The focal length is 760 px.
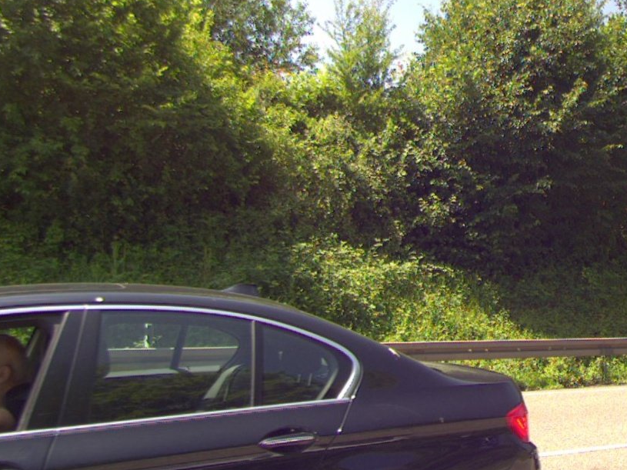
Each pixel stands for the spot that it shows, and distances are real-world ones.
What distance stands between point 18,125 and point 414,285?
7.49 m

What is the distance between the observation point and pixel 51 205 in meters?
13.7

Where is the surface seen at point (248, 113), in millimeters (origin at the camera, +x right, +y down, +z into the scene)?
(-1207, -2287, 15474)

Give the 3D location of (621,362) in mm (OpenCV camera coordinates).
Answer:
(5965, 2363, 13869)

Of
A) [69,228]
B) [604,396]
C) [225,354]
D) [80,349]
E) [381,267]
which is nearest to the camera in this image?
[80,349]

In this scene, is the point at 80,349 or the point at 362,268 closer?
the point at 80,349

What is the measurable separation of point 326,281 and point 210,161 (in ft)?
10.5

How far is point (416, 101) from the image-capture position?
1698 centimetres

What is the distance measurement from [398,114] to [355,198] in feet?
12.1

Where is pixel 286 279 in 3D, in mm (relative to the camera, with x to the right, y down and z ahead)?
(-436, 769, 13699)

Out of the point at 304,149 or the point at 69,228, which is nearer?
the point at 69,228

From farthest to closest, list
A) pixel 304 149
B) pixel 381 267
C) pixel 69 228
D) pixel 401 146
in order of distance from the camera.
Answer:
pixel 304 149
pixel 401 146
pixel 381 267
pixel 69 228

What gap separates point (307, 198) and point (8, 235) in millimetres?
5456

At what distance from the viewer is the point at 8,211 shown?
13876 mm

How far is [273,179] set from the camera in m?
16.4

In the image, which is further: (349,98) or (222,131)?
(349,98)

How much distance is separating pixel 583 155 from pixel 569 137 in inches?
26.8

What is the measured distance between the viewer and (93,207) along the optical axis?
1381 centimetres

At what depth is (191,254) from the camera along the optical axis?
546 inches

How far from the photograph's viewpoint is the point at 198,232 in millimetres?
14886

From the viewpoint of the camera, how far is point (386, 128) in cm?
1625

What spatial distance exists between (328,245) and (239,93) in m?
3.70

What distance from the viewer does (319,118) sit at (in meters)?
17.2
